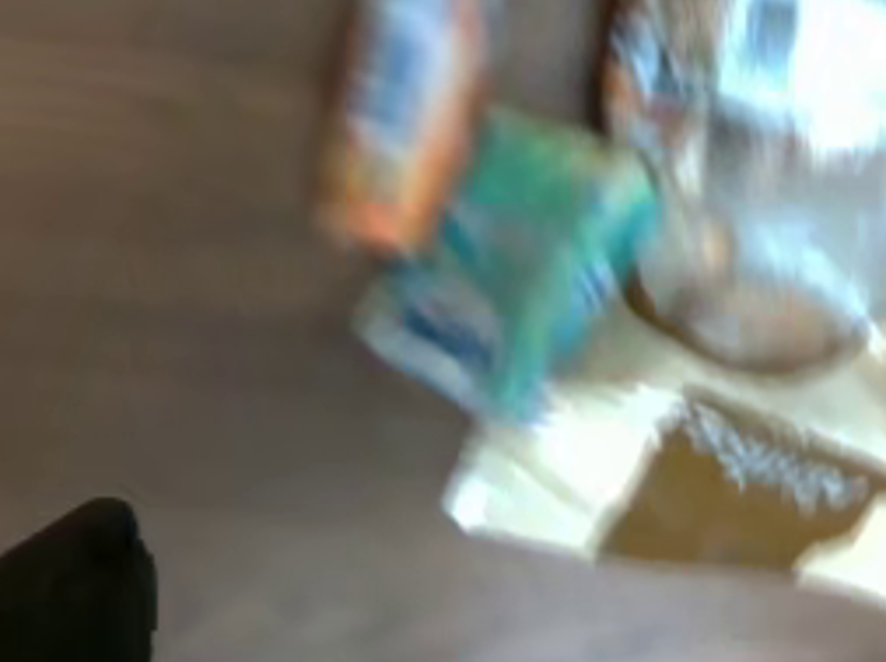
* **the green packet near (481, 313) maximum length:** 76 mm.
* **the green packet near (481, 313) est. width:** 48 mm.
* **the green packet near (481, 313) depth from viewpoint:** 285 mm.
